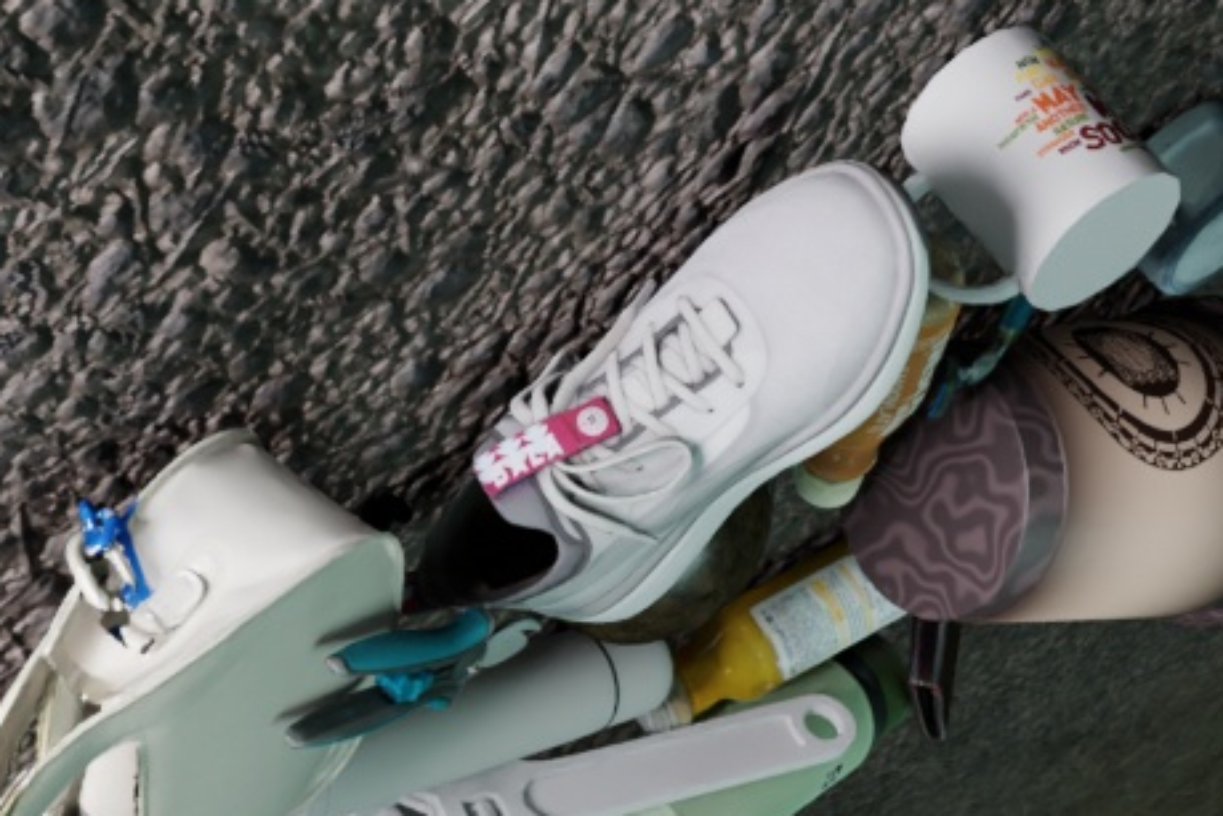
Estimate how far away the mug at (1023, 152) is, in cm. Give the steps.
Opposite edges: (939, 69), (1129, 272)
True size ≈ 11.3 cm
Size in pixels = √((1129 − 939)² + (272 − 69)²) = 278 px
Focal length ≈ 2440 px
Distance from the camera = focal length × true size ÷ size in pixels = 2440 × 11.3 ÷ 278 = 99.2 cm
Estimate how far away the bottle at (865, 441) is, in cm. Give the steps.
Opposite edges: (952, 287), (801, 499)
True size ≈ 11.7 cm
Size in pixels = √((952 − 801)² + (499 − 287)²) = 260 px
Distance from the camera = focal length × true size ÷ size in pixels = 2440 × 11.7 ÷ 260 = 109.8 cm
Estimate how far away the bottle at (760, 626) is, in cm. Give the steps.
Opposite edges: (645, 720), (883, 595)
True size ≈ 14.2 cm
Size in pixels = √((883 − 645)² + (720 − 595)²) = 269 px
Distance from the camera = focal length × true size ÷ size in pixels = 2440 × 14.2 ÷ 269 = 128.8 cm
